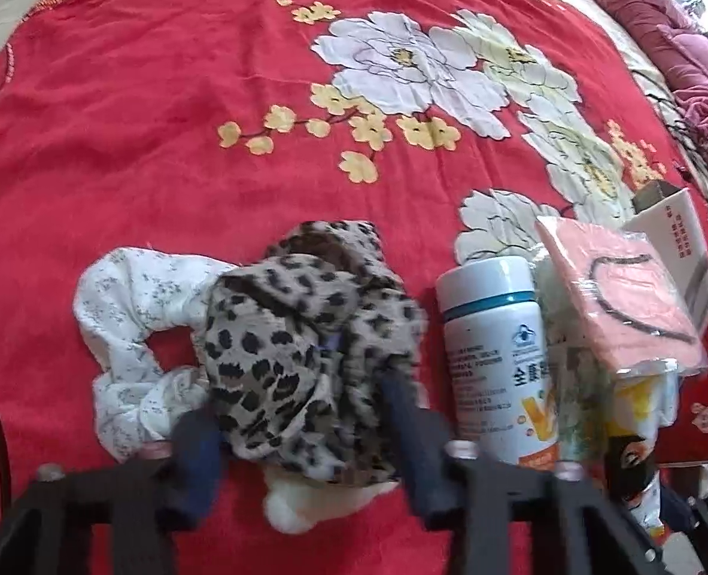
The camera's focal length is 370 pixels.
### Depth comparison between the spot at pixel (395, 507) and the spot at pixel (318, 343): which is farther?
That's the spot at pixel (395, 507).

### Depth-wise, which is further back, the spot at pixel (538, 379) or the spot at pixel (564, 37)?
the spot at pixel (564, 37)

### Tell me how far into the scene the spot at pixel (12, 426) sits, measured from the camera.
The spot at pixel (12, 426) sits about 10.8 centimetres away.

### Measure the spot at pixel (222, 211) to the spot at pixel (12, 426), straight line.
About 15.6 centimetres, straight-line.

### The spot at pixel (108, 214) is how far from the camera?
About 15.6 centimetres.

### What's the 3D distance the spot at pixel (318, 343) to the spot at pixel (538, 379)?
The distance is about 10.1 centimetres.

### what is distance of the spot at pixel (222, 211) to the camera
Approximately 17.2 centimetres.

